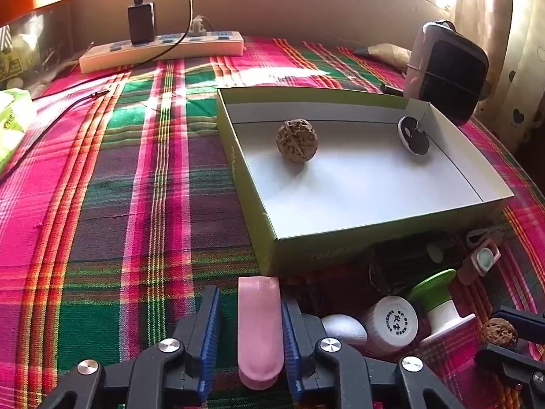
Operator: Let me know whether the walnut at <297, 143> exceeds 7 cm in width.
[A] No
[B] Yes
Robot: [A] No
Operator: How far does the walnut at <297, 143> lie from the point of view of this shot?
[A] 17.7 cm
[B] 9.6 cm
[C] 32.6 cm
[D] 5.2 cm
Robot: [A] 17.7 cm
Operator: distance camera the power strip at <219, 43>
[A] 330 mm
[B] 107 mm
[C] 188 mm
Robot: [A] 330 mm
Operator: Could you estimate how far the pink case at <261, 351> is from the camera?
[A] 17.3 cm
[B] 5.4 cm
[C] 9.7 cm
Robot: [C] 9.7 cm
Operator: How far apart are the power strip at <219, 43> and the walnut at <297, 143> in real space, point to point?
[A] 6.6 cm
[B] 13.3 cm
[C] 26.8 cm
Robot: [C] 26.8 cm
